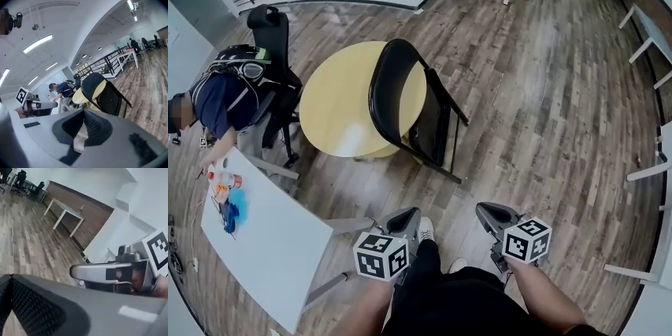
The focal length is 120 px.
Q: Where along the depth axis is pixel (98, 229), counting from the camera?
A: ~3.57 metres
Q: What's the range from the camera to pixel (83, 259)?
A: ~3.36 metres
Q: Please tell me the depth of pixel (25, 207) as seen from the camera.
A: ~3.58 metres
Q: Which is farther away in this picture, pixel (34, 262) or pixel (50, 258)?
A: pixel (50, 258)
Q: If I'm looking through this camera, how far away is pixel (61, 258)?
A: ~2.50 metres
